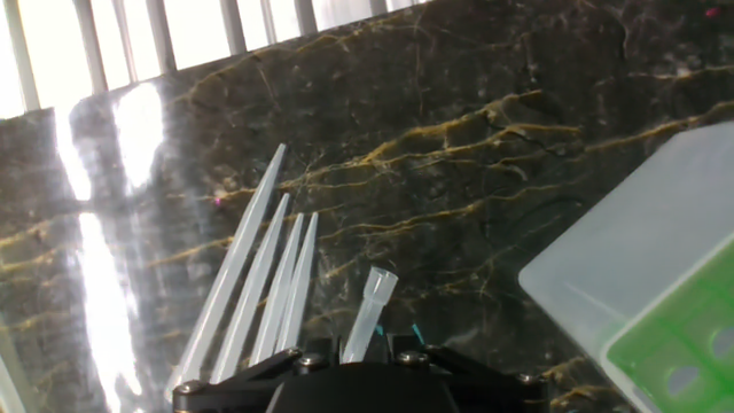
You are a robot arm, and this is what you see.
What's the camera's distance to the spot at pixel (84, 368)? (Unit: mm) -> 290mm
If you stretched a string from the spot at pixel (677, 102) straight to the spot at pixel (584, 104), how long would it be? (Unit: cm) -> 5cm
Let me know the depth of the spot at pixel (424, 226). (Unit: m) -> 0.28m
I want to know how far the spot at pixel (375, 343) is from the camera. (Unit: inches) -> 11in
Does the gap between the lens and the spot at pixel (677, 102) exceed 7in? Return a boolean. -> True
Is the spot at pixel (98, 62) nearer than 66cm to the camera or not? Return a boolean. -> True
